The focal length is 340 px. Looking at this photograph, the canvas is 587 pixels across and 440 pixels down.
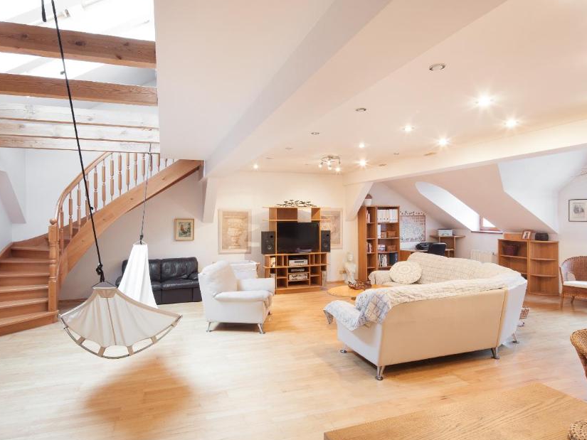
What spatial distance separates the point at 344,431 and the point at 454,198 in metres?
8.56

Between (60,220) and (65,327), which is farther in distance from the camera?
(60,220)

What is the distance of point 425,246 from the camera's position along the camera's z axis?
27.2 feet

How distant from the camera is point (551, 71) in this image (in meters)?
2.44

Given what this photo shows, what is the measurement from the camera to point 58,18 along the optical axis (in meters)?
4.04

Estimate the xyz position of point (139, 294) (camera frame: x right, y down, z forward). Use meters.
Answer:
(-1.67, 0.81, 3.58)

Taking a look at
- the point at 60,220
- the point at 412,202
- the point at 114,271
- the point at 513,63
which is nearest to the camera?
the point at 513,63

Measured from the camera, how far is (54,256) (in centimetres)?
469

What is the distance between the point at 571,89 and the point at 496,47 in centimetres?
121

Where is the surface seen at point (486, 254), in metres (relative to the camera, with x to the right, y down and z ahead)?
(4.27, 0.78, 7.86)

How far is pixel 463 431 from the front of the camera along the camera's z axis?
1.00 meters

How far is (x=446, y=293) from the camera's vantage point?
333 cm

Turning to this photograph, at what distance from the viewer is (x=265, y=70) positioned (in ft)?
6.69

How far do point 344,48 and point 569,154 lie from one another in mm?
6421

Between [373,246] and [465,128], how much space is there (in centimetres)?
428

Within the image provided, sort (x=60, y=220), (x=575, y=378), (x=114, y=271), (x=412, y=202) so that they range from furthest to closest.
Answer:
(x=412, y=202)
(x=114, y=271)
(x=60, y=220)
(x=575, y=378)

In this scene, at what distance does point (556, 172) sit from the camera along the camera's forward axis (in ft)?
20.3

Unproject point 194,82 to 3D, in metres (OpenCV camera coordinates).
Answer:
(-0.65, -0.89, 2.18)

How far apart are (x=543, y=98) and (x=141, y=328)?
12.8 ft

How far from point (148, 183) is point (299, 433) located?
4.39 m

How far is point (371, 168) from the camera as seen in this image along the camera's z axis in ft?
22.3

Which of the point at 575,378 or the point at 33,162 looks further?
the point at 33,162

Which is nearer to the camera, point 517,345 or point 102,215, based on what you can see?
point 517,345
